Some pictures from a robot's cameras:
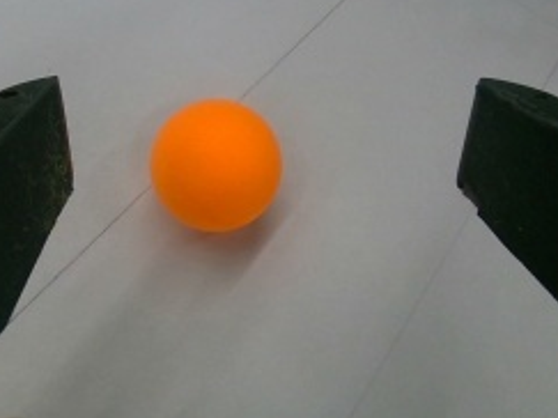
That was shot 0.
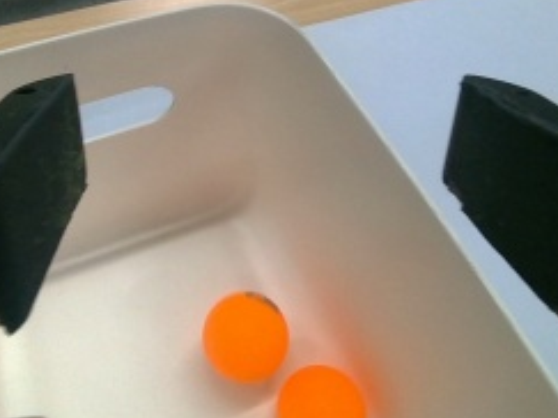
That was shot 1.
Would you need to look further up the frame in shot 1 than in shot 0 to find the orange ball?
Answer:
no
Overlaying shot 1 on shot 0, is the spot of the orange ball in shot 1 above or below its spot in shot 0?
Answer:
below
